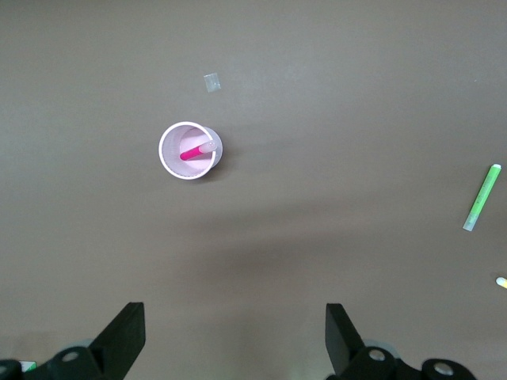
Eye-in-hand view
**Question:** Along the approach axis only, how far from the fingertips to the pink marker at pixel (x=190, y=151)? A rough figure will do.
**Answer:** Approx. 38 cm

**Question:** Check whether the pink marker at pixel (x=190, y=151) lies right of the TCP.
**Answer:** No

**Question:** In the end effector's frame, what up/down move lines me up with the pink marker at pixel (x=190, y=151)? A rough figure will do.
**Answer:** 10 cm up

